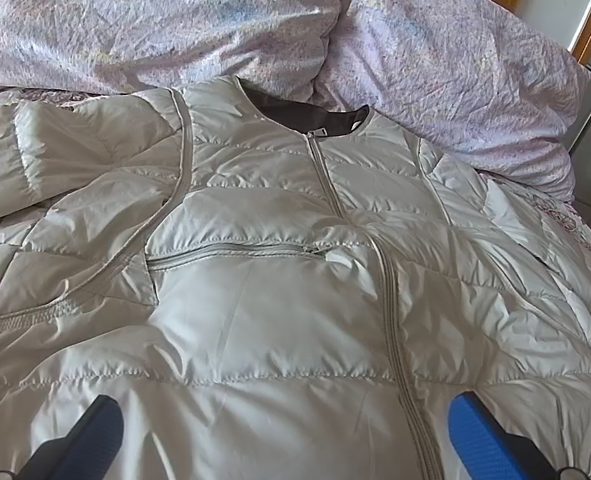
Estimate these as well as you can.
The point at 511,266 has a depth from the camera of 14.4 inches.
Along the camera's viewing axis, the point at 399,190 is 17.0 inches out.
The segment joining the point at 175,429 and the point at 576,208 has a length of 71.9 inches.
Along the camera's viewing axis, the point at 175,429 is 6.1 inches out.
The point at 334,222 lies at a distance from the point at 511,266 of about 8.2 inches.
